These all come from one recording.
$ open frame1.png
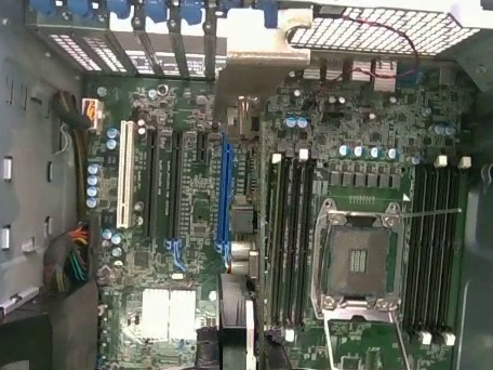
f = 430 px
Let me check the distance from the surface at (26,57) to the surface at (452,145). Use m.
0.330 m
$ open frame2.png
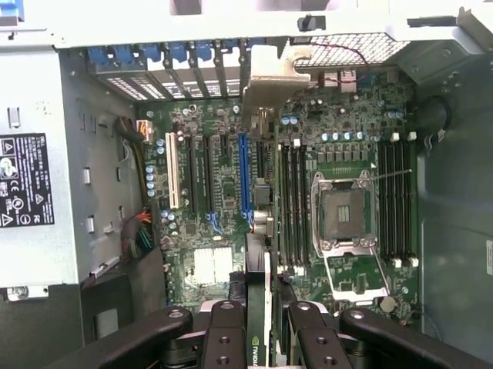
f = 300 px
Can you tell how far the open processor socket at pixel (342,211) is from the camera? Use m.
0.360 m
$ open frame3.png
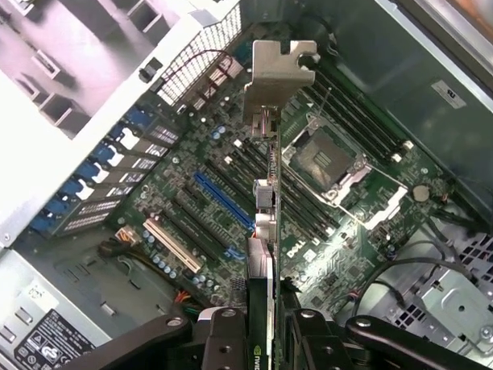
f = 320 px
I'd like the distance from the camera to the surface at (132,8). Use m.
0.360 m
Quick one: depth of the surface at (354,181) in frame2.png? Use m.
0.358 m
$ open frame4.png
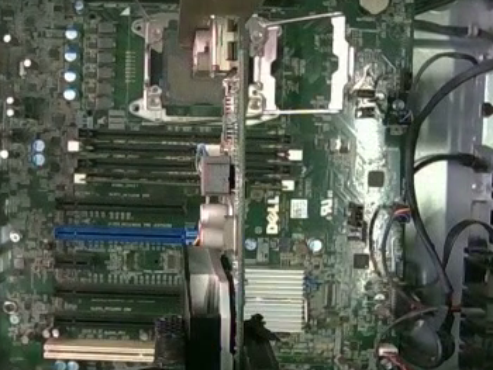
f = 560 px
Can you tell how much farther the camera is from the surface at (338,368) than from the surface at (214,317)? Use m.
0.268 m
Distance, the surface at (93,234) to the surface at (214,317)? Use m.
0.259 m
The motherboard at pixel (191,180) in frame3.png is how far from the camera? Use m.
0.385 m
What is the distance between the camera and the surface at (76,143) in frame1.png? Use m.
0.333 m
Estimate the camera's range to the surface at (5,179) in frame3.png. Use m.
0.404 m
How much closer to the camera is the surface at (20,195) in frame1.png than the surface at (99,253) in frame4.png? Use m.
0.137 m
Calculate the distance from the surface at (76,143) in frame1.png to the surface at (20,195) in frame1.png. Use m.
0.097 m
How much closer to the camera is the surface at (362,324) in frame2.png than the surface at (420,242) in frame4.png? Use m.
0.313 m
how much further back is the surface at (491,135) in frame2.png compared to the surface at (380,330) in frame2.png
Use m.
0.156 m
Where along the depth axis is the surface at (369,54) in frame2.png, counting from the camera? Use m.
0.283 m
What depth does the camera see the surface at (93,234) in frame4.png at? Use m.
0.376 m
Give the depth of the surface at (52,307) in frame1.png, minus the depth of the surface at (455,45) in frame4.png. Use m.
-0.164 m
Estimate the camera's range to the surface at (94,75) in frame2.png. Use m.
0.245 m
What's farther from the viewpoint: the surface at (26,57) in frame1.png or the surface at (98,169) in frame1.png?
the surface at (98,169) in frame1.png
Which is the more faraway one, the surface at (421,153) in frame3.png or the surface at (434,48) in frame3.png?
the surface at (421,153) in frame3.png
